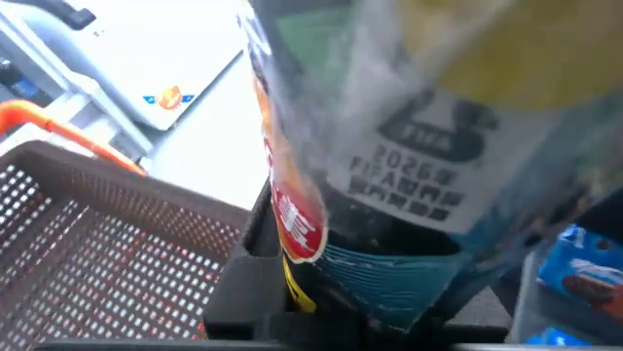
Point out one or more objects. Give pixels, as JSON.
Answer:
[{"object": "can", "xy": [390, 167]}, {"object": "cart basket", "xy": [88, 243]}]

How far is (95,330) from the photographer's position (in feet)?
1.07

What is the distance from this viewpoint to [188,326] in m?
0.31
